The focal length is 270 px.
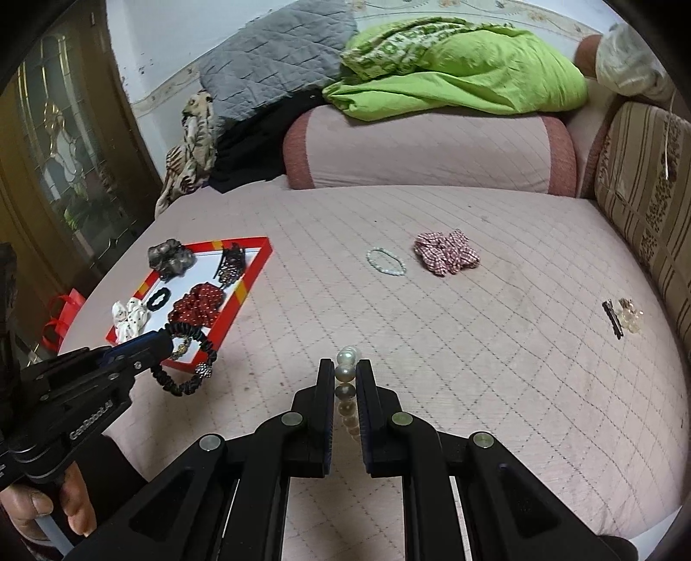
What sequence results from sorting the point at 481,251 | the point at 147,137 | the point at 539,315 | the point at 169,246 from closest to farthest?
the point at 539,315 < the point at 481,251 < the point at 169,246 < the point at 147,137

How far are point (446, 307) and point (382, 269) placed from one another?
0.11 meters

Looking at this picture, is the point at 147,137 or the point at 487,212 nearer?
the point at 487,212

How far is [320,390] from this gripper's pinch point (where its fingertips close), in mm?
34

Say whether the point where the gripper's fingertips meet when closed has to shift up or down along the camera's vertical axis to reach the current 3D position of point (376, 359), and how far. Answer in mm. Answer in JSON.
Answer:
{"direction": "down", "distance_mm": 30}

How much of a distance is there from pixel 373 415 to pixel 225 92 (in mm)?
960

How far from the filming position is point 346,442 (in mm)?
221

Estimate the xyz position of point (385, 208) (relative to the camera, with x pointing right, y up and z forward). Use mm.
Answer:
(88, 177, 501)

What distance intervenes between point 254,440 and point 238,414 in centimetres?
22.6

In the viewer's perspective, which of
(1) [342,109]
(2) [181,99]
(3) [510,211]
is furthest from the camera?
(2) [181,99]

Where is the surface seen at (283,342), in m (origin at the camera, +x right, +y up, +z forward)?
(-0.071, -0.055, 0.320)

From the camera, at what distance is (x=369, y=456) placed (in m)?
0.07

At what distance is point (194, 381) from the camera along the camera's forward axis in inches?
7.03

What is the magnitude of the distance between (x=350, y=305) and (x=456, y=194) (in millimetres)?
372

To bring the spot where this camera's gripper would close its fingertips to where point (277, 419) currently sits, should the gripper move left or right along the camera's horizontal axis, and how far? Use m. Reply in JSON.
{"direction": "left", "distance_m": 0.022}

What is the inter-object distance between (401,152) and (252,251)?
41.1 cm

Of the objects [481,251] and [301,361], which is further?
[481,251]

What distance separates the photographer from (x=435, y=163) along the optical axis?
0.54m

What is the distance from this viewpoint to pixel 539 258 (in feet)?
1.08

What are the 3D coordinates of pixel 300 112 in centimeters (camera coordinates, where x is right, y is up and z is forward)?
(-11.7, 54.0, 63.1)

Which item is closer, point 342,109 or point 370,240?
point 370,240

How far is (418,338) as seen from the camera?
0.953 ft

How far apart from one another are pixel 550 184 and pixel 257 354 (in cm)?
72.8

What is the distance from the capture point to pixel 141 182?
3.143 feet

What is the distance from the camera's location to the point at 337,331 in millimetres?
320

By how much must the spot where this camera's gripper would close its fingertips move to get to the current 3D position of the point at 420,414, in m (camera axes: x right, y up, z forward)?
(0.074, -0.075, 0.098)

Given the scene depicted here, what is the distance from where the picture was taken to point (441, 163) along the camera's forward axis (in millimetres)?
538
